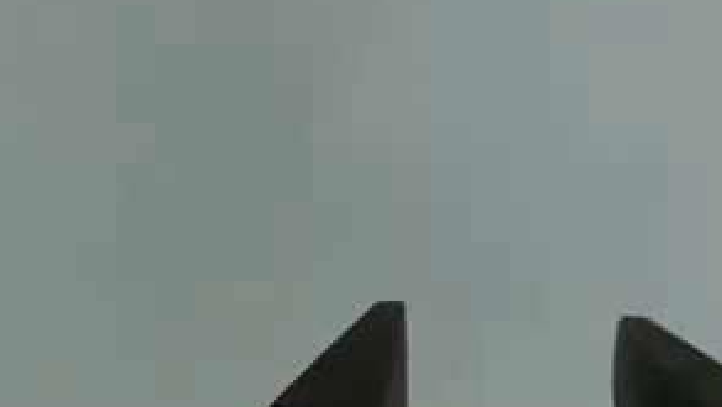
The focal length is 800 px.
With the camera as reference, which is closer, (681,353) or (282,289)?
(681,353)

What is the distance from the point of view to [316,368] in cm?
8.5

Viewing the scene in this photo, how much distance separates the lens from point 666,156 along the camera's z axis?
18.6 cm

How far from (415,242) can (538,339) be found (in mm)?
39

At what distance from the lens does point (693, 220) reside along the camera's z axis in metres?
0.188

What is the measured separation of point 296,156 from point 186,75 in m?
0.031

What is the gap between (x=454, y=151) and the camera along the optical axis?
0.618 ft

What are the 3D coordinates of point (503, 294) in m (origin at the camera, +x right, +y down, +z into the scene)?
(0.035, 0.022, 0.192)

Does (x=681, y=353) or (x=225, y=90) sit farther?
(x=225, y=90)

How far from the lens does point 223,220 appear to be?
194mm

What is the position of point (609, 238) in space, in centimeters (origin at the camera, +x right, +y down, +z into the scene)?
(6.1, 0.8, 18.9)

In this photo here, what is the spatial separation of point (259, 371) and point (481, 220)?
0.065m

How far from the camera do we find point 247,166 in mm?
192

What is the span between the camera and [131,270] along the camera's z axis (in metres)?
0.197

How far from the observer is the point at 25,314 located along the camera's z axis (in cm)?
19.9

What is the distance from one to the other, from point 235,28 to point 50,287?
7.6cm

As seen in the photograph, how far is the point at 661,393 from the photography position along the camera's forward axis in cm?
8.4

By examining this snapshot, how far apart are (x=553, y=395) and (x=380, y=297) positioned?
0.050m

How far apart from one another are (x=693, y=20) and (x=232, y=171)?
0.373ft

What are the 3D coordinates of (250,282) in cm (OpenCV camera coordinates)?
(-2.6, 1.9, 19.5)
